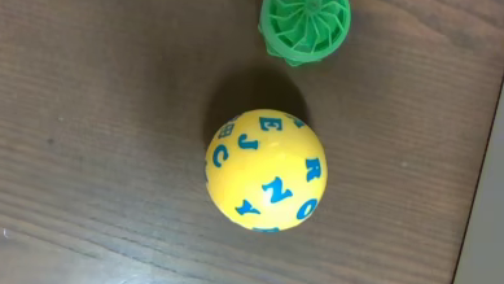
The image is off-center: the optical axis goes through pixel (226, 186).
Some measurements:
Assuming the axes x right, y down, z forward, what is the location of the small round green plastic toy in mm relative to the camera? [44, -102, 237]
Estimate where the ball is relative to the camera in 3D, returning x, y, z in mm with axes x right, y down, z forward. [18, -9, 200]
